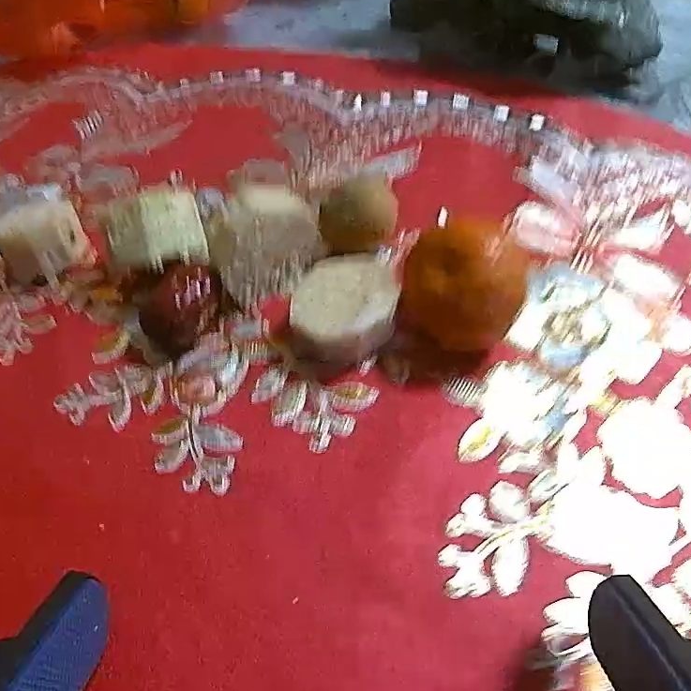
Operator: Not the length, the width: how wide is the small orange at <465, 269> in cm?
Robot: That'd be about 3.2 centimeters.
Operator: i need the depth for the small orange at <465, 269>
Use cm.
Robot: I'd say 14.0 centimeters.
